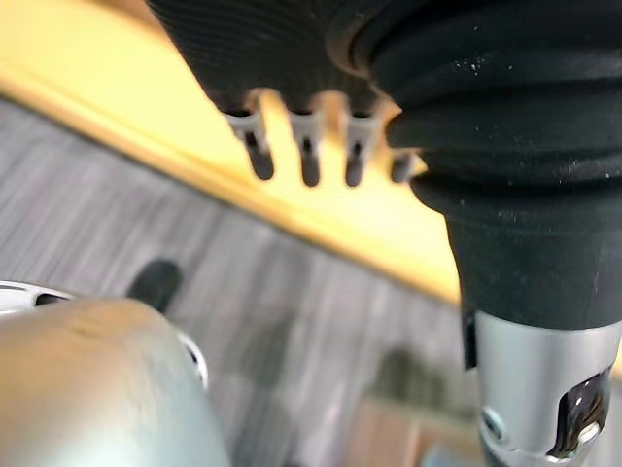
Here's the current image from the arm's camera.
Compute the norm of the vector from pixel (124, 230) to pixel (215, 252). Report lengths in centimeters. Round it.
Around 14 centimeters.

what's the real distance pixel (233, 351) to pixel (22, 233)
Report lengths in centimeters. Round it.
Approximately 35 centimeters.

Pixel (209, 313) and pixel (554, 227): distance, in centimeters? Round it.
About 51 centimeters.

